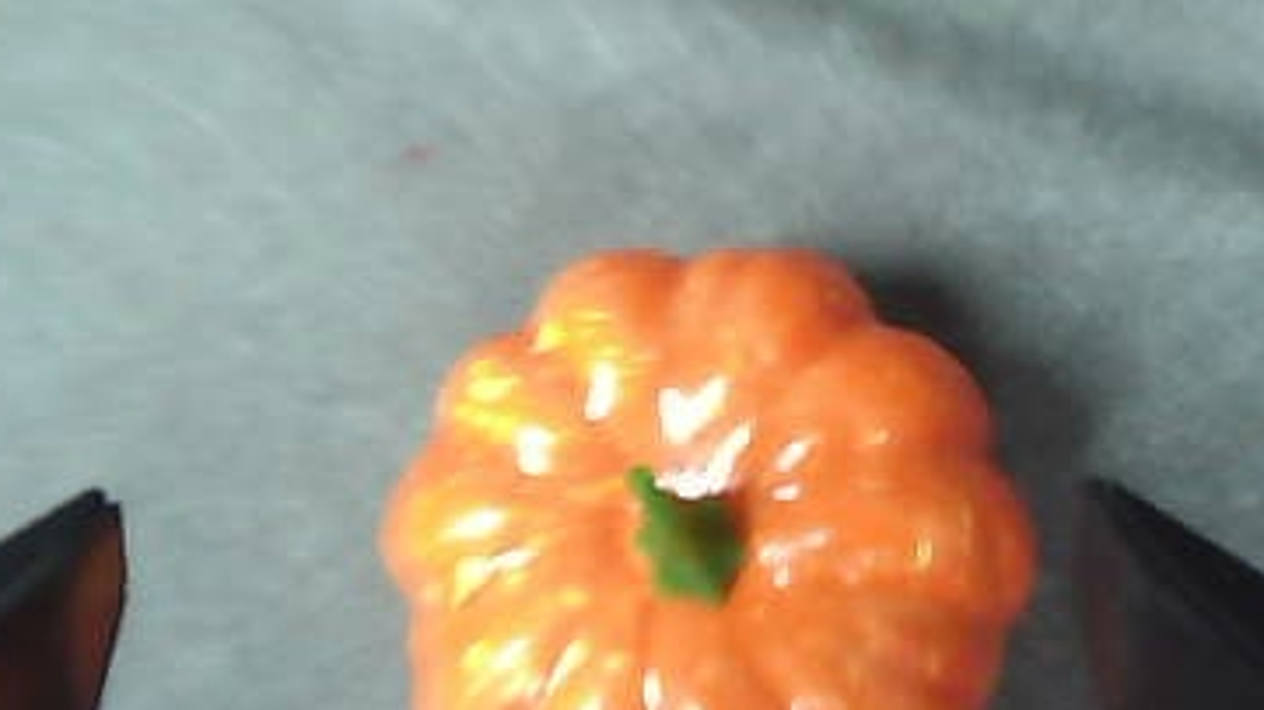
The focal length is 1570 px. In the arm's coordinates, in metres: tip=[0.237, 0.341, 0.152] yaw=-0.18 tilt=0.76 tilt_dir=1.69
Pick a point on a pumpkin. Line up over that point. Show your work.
Pumpkin: at (712, 568)
Going straight down, the gripper lands at: (727, 592)
Offset right in the picture ≈ -0.002 m
Offset up in the picture ≈ 0.003 m
Picture right, in the arm's axes = (cos(yaw), sin(yaw)) = (cos(-0.18), sin(-0.18)) = (0.984, -0.179)
Picture up, in the arm's axes = (-sin(yaw), cos(yaw)) = (0.179, 0.984)
Move = offset right * picture right + offset up * picture up = -0.002 * (0.984, -0.179) + 0.003 * (0.179, 0.984) = (-0.001, 0.003) m
Target = tip + move = (0.237, 0.341) + (-0.001, 0.003) = (0.236, 0.344) m
Distance to move = sqrt((-0.001)^2 + 0.003^2) = 0.003 m
Lined up to begin with (within 0.02 m)? 0.003 < 0.02, so yes
